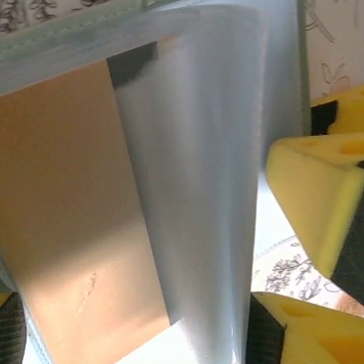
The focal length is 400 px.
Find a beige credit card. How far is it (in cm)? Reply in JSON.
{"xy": [60, 206], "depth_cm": 10.1}
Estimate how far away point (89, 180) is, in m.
0.103
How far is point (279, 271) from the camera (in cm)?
17.6
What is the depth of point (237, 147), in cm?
12.7
